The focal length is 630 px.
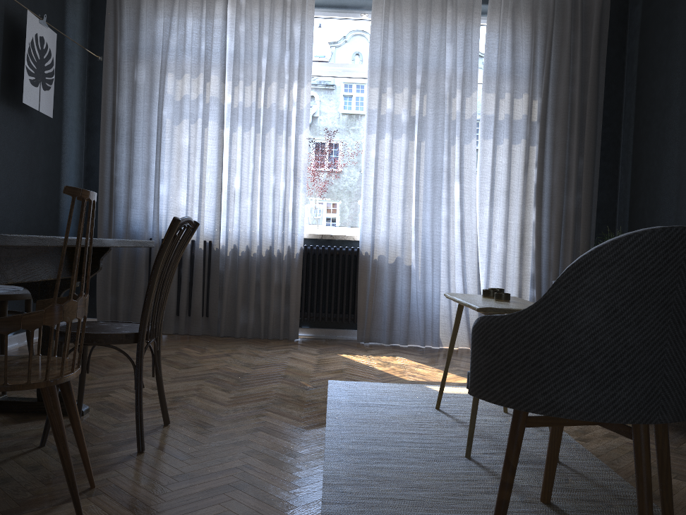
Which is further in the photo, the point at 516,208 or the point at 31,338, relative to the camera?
the point at 516,208

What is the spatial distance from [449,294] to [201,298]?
257cm

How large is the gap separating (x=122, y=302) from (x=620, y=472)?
3811 mm

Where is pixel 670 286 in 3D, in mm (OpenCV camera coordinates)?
(732, 65, 1404)

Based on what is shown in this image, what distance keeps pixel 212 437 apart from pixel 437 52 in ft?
11.8

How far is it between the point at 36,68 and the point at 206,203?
1489 mm

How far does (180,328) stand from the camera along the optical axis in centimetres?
484

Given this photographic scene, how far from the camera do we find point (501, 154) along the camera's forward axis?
4822mm

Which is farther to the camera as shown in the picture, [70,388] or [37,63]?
[37,63]

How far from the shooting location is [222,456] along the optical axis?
6.98 ft

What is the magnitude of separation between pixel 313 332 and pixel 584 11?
3261 millimetres

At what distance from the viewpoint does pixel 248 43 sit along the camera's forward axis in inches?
188

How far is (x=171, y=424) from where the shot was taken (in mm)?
2460

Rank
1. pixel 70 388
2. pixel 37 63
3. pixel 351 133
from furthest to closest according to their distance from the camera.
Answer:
pixel 351 133
pixel 37 63
pixel 70 388

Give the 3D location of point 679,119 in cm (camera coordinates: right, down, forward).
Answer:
(224, -92, 421)

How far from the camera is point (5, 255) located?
198 centimetres

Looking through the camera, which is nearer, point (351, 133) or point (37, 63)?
point (37, 63)

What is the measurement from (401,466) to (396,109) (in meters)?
3.28

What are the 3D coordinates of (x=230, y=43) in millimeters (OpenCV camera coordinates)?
(-866, -1643, 4827)

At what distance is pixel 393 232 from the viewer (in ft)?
15.8

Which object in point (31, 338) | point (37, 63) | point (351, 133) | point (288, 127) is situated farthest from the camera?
point (351, 133)

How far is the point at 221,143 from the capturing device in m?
4.81

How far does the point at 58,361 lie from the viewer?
5.72 feet
